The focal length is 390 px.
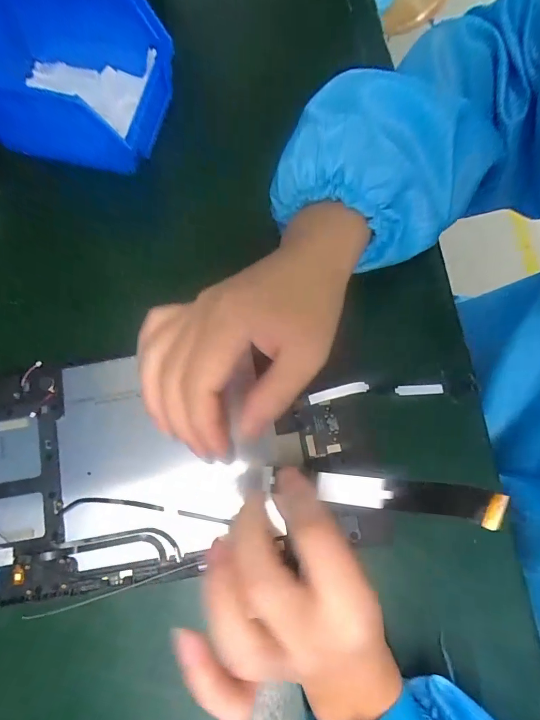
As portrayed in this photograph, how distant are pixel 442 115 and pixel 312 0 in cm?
22.9

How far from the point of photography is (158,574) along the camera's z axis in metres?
0.217

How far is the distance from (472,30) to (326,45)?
21.4 cm

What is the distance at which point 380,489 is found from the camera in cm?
18.3

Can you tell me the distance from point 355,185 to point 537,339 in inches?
5.99

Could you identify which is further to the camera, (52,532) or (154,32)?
(154,32)

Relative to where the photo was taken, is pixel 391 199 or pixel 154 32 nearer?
pixel 391 199

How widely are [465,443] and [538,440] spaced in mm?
43

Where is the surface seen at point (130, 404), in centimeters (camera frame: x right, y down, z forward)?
(-9.5, 3.2, 25.6)

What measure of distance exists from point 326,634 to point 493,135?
0.991 ft

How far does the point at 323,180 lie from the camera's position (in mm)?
256

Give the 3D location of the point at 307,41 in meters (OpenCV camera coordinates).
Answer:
(0.033, -0.309, 0.445)

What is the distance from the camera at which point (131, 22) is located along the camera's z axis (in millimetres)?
324

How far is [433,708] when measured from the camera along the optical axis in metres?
0.205

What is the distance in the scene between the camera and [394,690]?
0.625ft

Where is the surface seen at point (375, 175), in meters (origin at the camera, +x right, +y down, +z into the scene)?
(0.057, -0.100, 0.245)

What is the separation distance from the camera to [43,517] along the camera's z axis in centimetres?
22.7

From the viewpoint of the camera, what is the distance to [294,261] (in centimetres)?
23.4

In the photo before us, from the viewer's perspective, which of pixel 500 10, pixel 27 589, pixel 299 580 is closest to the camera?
pixel 299 580

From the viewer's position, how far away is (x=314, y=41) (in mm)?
445

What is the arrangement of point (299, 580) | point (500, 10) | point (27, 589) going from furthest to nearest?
point (500, 10) → point (27, 589) → point (299, 580)

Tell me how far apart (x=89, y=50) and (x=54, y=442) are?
32.1cm

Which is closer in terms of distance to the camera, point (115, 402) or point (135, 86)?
point (115, 402)
